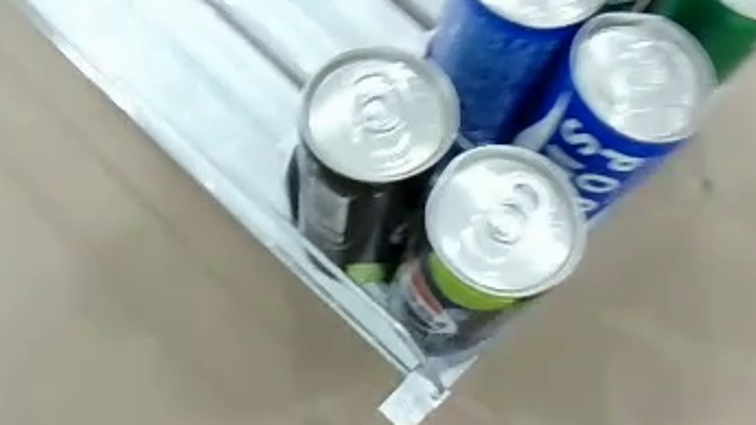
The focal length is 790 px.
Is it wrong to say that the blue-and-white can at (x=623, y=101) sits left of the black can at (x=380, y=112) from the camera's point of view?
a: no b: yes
b
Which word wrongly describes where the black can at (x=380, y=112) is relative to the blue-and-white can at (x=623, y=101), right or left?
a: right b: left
a
